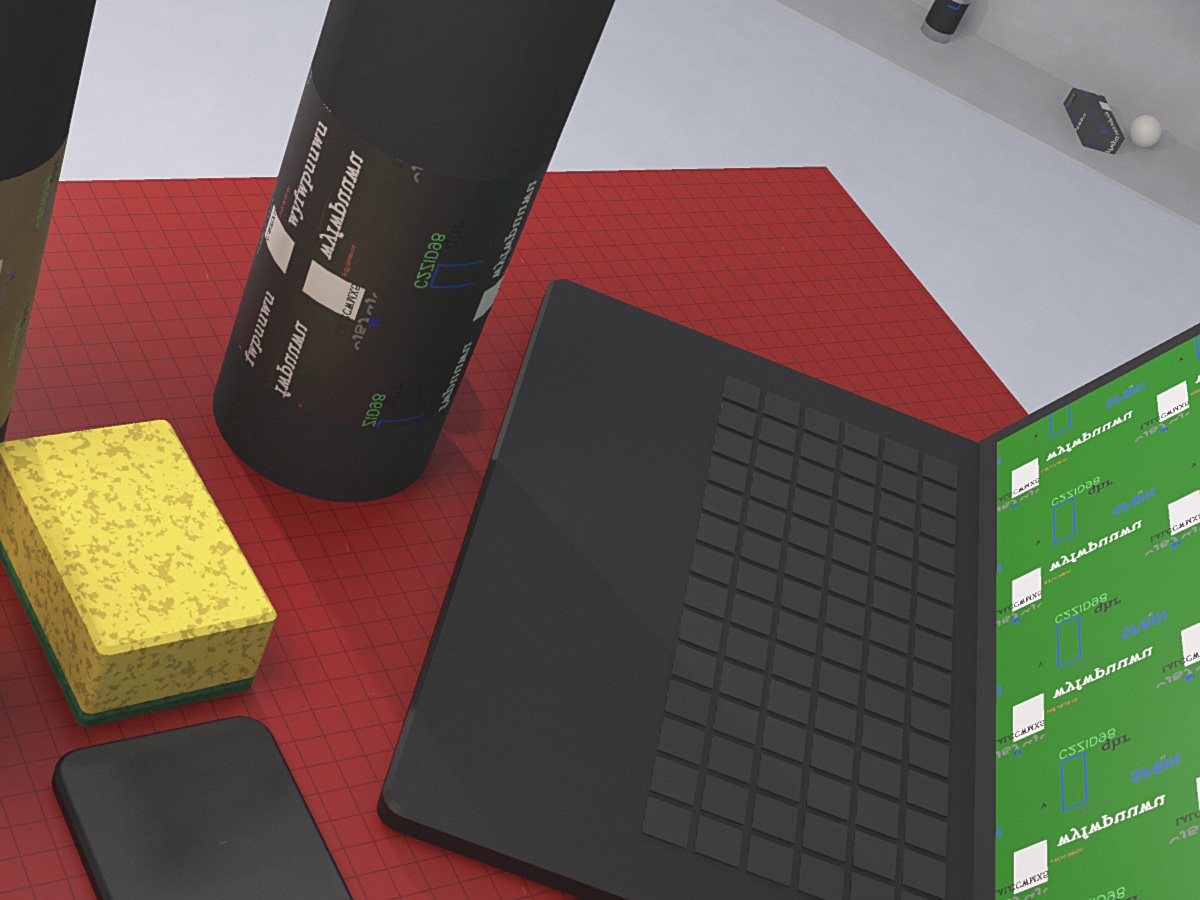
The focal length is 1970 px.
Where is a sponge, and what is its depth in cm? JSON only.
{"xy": [128, 571], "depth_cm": 63.0}
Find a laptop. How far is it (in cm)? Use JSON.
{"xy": [814, 635], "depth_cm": 76.1}
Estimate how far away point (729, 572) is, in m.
0.770
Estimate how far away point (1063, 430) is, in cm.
85.5
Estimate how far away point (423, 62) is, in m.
0.617
